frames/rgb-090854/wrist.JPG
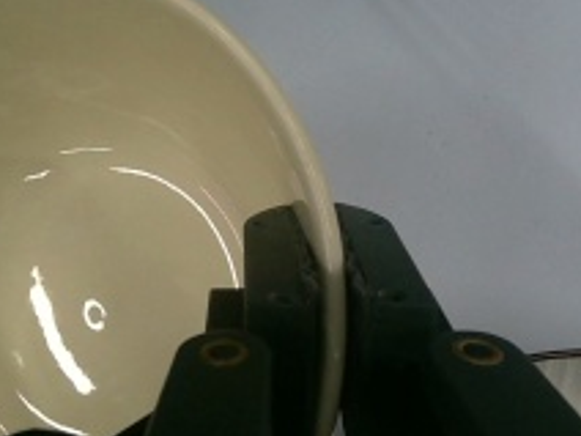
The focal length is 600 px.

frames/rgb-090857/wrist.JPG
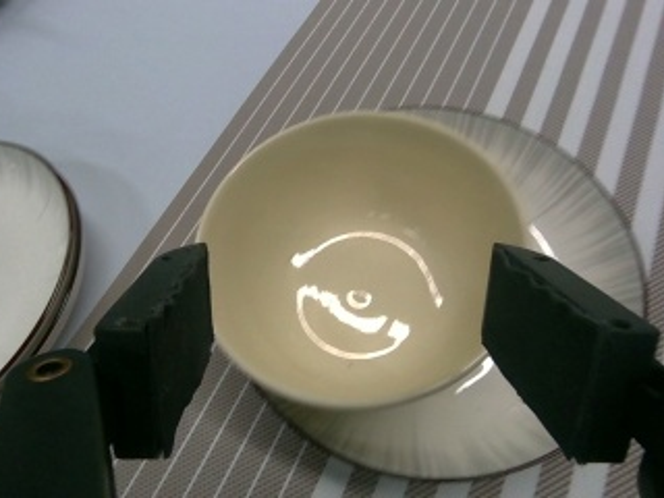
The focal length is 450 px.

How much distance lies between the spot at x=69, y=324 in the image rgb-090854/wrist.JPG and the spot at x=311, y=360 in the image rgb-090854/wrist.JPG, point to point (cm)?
10.3cm

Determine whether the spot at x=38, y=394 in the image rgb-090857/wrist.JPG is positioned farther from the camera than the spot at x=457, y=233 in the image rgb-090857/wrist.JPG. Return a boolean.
False

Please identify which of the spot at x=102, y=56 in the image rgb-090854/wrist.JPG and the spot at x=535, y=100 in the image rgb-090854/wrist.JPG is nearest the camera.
The spot at x=102, y=56 in the image rgb-090854/wrist.JPG

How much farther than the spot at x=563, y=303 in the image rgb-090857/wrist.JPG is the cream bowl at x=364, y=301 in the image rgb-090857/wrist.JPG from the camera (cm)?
14.5cm

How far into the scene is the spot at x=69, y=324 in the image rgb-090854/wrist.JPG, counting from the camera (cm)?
15.8cm

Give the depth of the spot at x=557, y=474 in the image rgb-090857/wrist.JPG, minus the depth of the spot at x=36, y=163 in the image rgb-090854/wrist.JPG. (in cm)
3.8cm

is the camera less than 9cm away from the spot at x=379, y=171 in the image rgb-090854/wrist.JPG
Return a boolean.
False

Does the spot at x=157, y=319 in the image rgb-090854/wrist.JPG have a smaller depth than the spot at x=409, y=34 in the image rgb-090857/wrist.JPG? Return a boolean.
True

